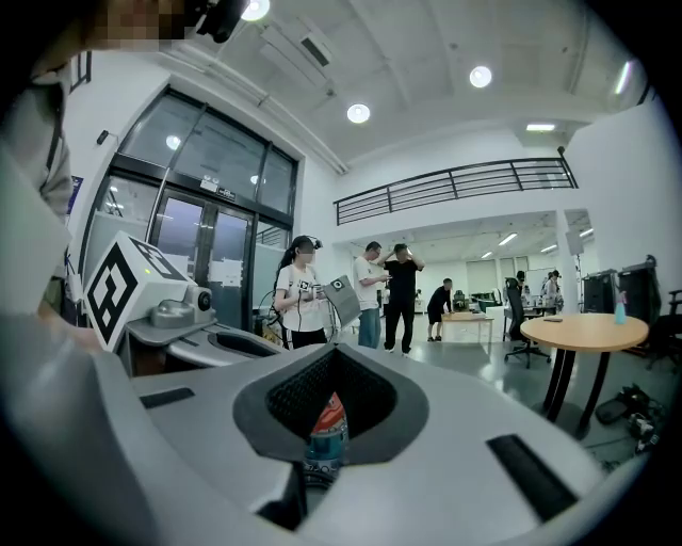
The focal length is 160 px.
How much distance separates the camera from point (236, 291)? Approximately 250 centimeters.
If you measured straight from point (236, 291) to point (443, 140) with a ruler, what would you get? Approximately 577 centimeters.
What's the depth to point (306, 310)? Approximately 125 centimeters.
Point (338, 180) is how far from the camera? Approximately 482 centimeters.
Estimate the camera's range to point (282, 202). Approximately 363 centimeters.
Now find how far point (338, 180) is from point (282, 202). Approximately 216 centimeters.
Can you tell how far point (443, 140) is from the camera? Approximately 303 centimeters.
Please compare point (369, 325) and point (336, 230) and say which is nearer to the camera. Point (369, 325).
